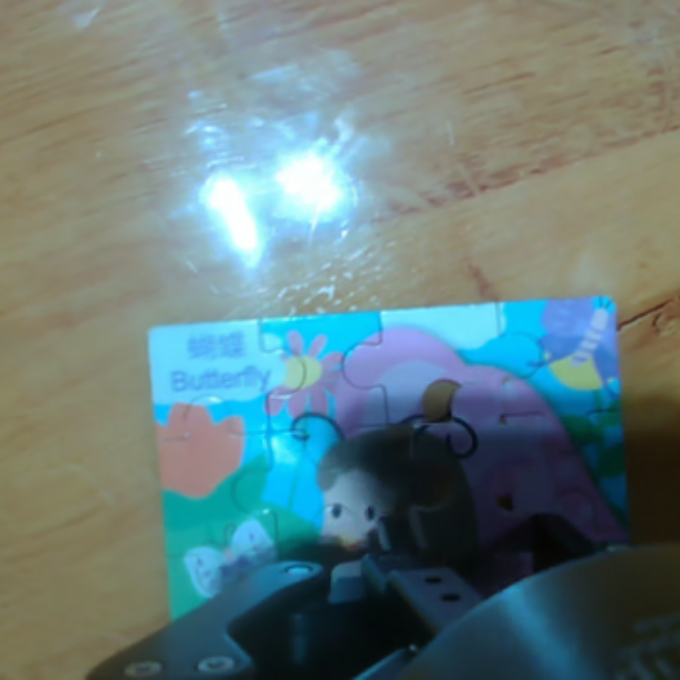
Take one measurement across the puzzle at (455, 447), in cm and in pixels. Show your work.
Physical size ≈ 12.1 cm
Edges: (161, 472), (622, 433)
Size in the image = √((622 - 161)² + (472 - 433)²) = 463 px
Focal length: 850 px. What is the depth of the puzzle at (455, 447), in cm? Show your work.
Distance = focal length · physical size / size in the image = 850 · 12.1 / 463 = 22.2 cm
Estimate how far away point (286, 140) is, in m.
0.222
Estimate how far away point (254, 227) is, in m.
0.223
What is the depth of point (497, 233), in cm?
22.3
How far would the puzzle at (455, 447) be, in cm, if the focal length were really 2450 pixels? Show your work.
Distance = focal length · physical size / size in the image = 2450 · 12.1 / 463 = 64.0 cm
